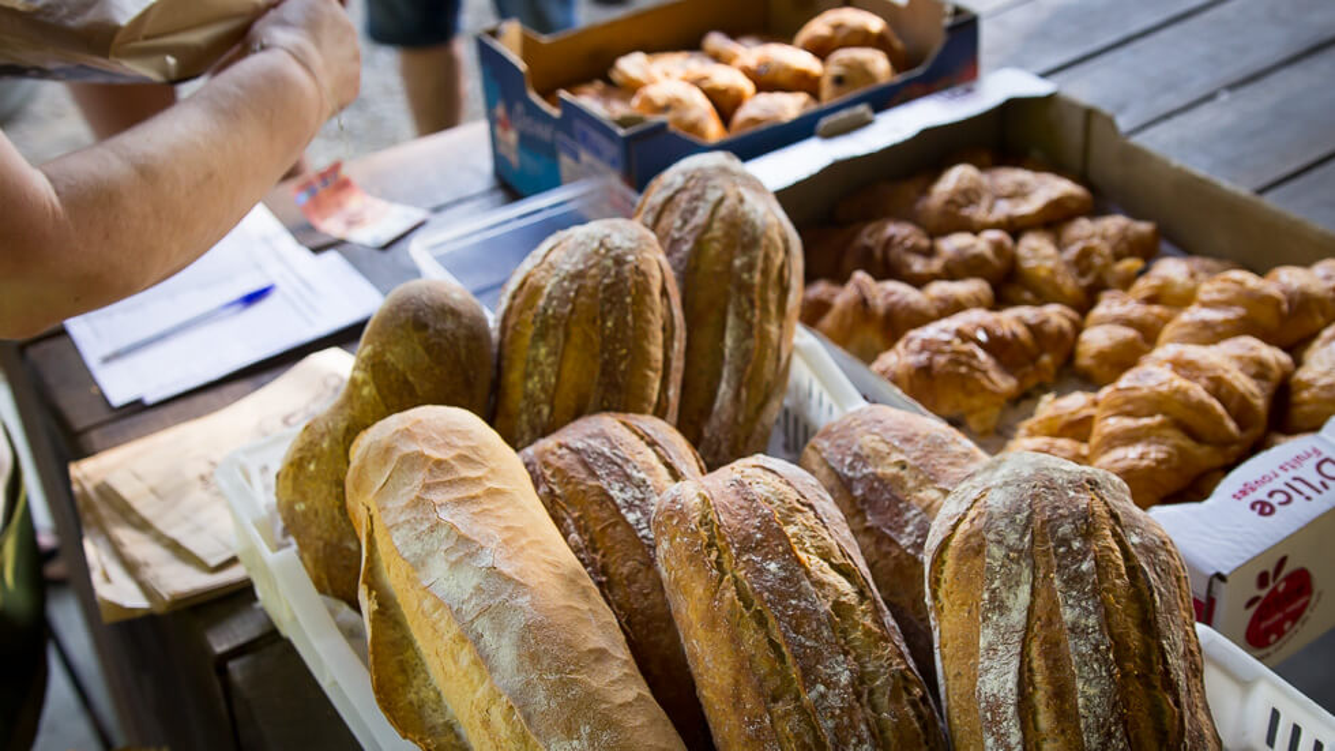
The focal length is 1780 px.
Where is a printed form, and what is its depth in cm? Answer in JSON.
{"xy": [226, 333], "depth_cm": 149.9}
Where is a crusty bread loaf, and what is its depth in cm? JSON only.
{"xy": [376, 389], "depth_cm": 110.6}
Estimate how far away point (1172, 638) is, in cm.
92.7
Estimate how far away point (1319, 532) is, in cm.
113.6
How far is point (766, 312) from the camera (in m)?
1.174
